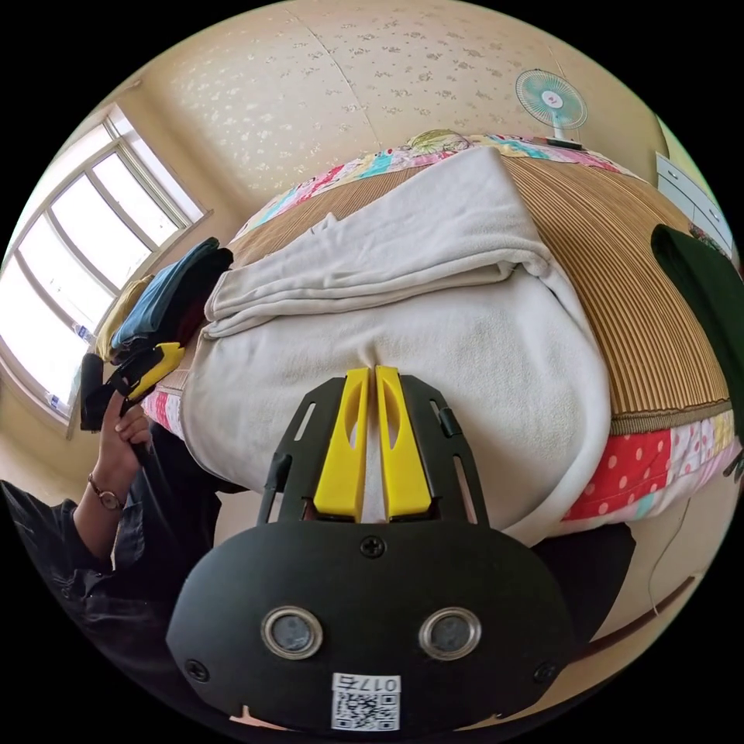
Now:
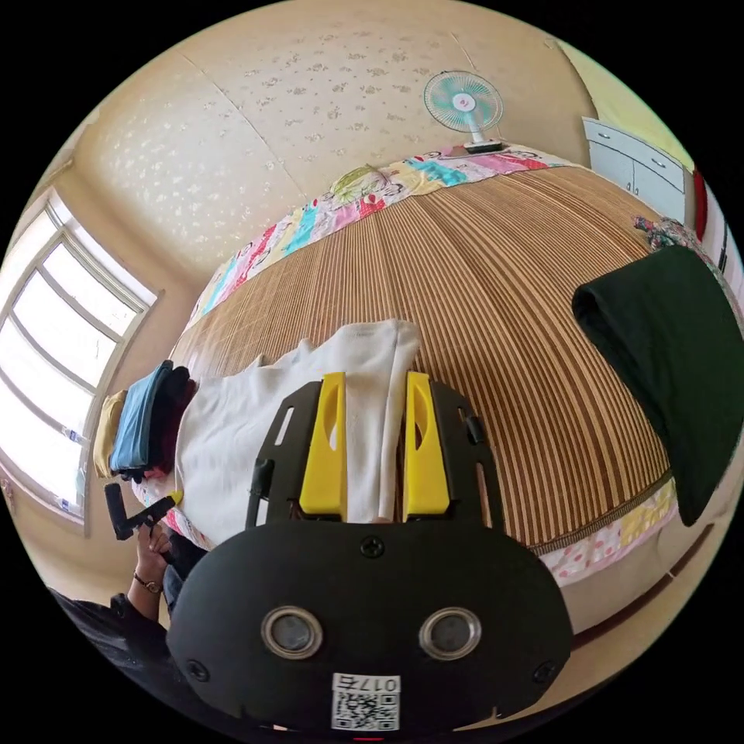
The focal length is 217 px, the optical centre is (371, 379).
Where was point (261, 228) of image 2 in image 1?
[328, 166]
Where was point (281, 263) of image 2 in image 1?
[352, 188]
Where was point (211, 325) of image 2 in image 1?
[255, 240]
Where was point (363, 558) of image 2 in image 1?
on the gripper
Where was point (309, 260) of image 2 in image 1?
[389, 185]
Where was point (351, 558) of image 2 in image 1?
on the gripper
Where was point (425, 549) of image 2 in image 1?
on the gripper
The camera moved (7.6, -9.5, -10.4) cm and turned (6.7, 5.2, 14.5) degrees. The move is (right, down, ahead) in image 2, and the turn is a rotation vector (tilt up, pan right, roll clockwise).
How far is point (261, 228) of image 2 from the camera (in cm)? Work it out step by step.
Same point in image 1: (328, 166)
Lens distortion: too large to triangulate
Depth by eye ≈ 130.6 cm
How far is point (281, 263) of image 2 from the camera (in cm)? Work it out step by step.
Same point in image 1: (352, 188)
Lens distortion: too large to triangulate
Depth by eye ≈ 75.0 cm
